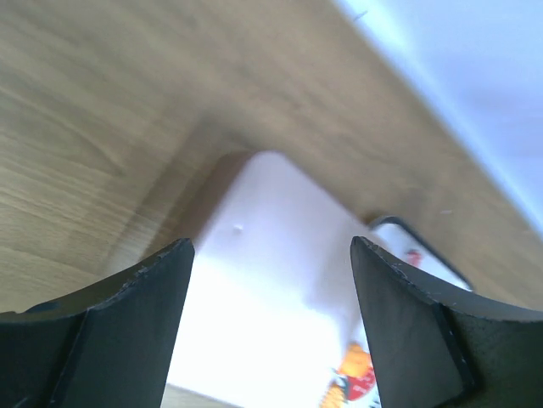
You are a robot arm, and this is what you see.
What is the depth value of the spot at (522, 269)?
0.622 meters.

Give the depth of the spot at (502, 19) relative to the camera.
Roughly 0.308 meters from the viewpoint.

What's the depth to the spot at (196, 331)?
Estimated at 0.234 meters.

